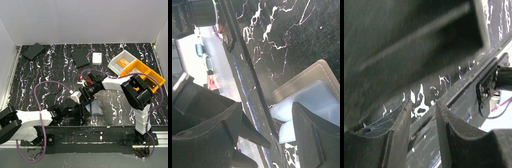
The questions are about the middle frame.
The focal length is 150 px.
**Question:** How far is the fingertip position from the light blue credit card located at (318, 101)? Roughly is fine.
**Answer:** 5 centimeters

